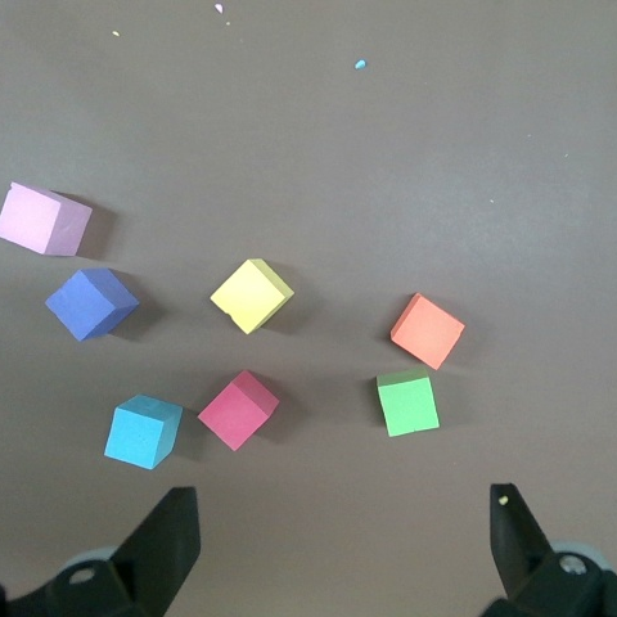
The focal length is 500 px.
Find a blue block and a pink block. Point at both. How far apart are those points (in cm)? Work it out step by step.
Blue block: pixel (90, 302), depth ≈ 55.3 cm
Pink block: pixel (244, 404), depth ≈ 56.2 cm
Gap in the image plane ≈ 20.6 cm
Depth gap = 56.2 - 55.3 = 0.9 cm
Total distance = √(gap in the image plane² + depth gap²) = √(20.6² + 0.9²) = 20.6 cm
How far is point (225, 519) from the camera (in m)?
0.64
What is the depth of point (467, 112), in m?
0.58
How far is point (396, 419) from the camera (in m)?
0.56
